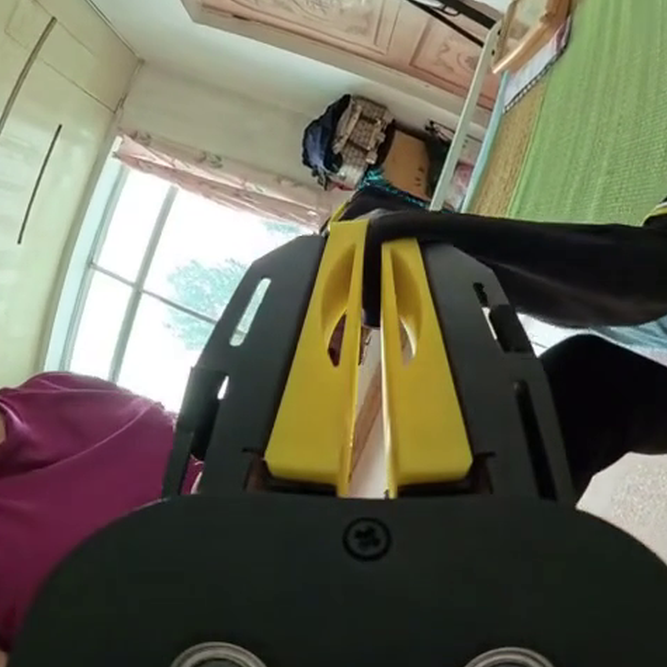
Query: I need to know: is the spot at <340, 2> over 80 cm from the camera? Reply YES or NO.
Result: YES
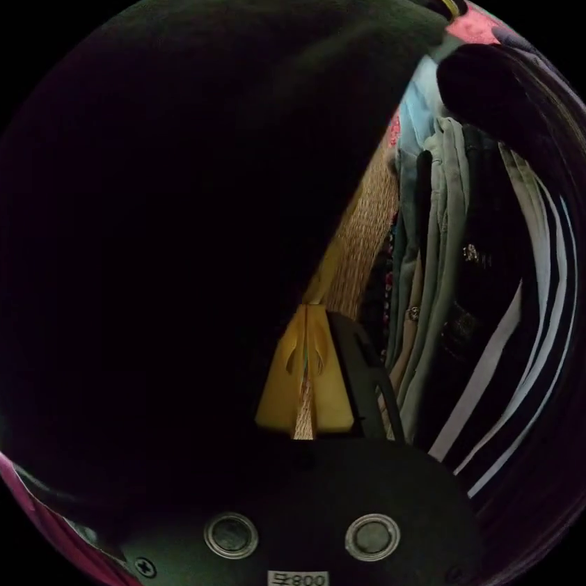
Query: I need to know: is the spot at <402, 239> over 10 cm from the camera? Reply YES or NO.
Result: YES
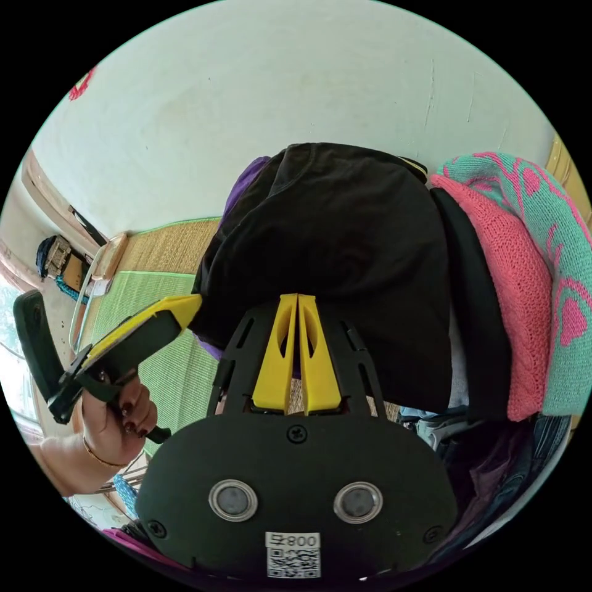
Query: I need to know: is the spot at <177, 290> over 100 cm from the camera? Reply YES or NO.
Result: NO
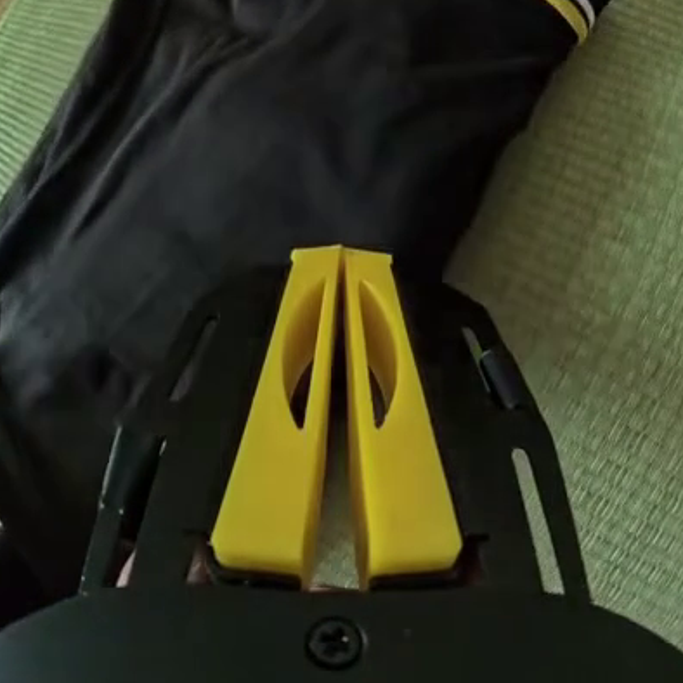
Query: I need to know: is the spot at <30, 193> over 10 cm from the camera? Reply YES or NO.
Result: YES
